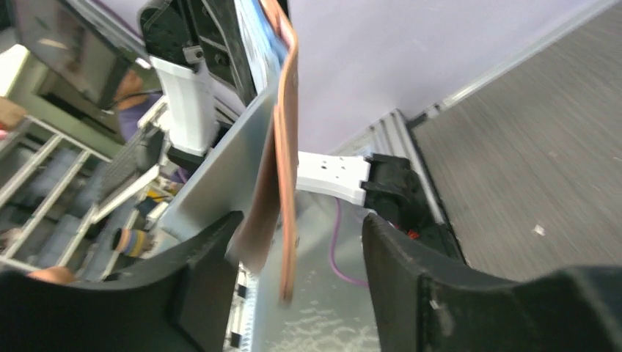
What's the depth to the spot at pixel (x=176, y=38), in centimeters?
about 30.9 centimeters
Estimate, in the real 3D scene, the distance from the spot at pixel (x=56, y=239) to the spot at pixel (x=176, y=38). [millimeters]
about 3767 millimeters
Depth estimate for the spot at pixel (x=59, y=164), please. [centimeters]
about 349.6 centimeters
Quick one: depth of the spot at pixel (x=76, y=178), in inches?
about 140.8 inches
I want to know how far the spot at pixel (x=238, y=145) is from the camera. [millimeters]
about 122 millimeters
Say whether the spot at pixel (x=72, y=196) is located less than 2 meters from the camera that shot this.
no
